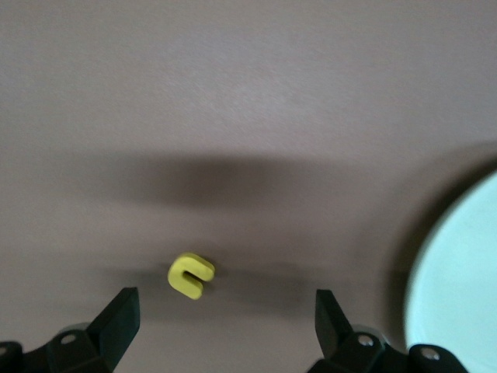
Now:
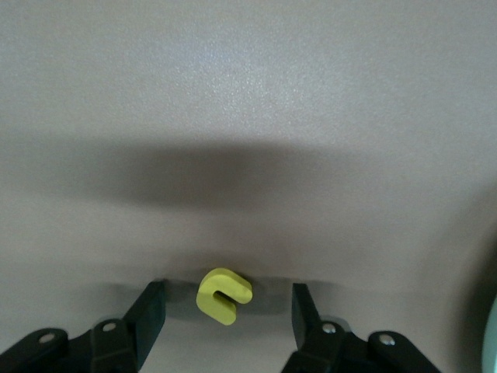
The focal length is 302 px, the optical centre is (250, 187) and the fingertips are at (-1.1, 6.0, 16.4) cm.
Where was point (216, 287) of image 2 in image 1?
[184, 267]
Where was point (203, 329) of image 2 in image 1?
[175, 303]
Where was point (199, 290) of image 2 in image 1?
[170, 270]
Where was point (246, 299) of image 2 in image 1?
[209, 277]
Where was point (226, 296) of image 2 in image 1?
[193, 275]
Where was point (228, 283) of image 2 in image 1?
[194, 264]
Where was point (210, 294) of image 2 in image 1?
[179, 273]
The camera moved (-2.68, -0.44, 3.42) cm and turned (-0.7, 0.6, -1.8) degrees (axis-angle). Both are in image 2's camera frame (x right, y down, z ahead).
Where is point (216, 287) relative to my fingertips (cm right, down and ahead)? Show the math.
Same point in image 1: (184, 267)
Lens distortion: small
Corrected for the turn = (184, 267) rotated by (0.7, -0.6, 1.8) degrees = (178, 261)
Parallax in x = 178 − 216 = -38 px
Pixels from centre = 178 − 250 = -72 px
Depth = (focal length × move right − pixels from centre × move ahead) ÷ parallax = (302 × (-2.68) − (-72) × 3.42) ÷ (-38) = (-809.36 − (-246.24)) ÷ (-38) = -563.12 ÷ (-38) = 14.8 cm
Right of the camera = (x − centre x) × depth ÷ focal length = (216 − 250) × 14.8 ÷ 302 = -1.7 cm
Down from the camera = (y − centre y) × depth ÷ focal length = (287 − 187) × 14.8 ÷ 302 = 4.9 cm
From the fingertips = (right, down, depth) − fingertips = (-1.7, 4.9, 14.8) − (-1.1, 6.0, 16.4) = (-0.6, -1.1, -1.6) cm
Is that point where the fingertips would close? maybe
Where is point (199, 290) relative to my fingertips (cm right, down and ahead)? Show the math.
Same point in image 1: (170, 270)
Lens distortion: small
Corrected for the turn = (170, 270) rotated by (0.7, -0.6, 1.8) degrees = (164, 264)
Parallax in x = 164 − 199 = -35 px
Pixels from centre = 164 − 250 = -86 px
Depth = (focal length × move right − pixels from centre × move ahead) ÷ parallax = (302 × (-2.68) − (-86) × 3.42) ÷ (-35) = (-809.36 − (-294.12)) ÷ (-35) = -515.24 ÷ (-35) = 14.7 cm
Right of the camera = (x − centre x) × depth ÷ focal length = (199 − 250) × 14.7 ÷ 302 = -2.5 cm
Down from the camera = (y − centre y) × depth ÷ focal length = (290 − 187) × 14.7 ÷ 302 = 5.0 cm
From the fingertips = (right, down, depth) − fingertips = (-2.5, 5.0, 14.7) − (-1.1, 6.0, 16.4) = (-1.4, -1.0, -1.7) cm
Is that point where the fingertips would close? maybe
